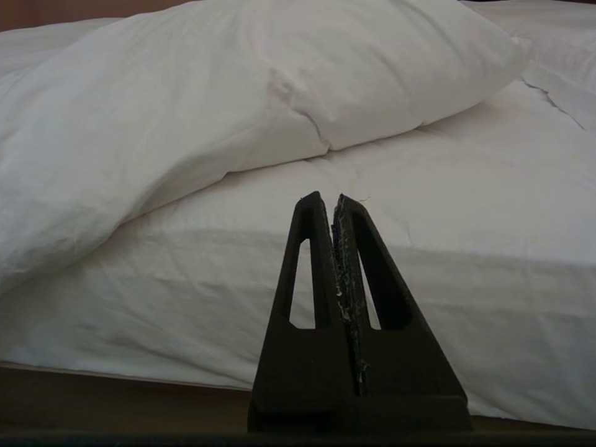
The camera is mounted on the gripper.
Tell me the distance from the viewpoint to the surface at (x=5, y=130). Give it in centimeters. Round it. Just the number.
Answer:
42
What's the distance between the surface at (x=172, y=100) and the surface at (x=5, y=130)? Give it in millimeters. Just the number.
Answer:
178
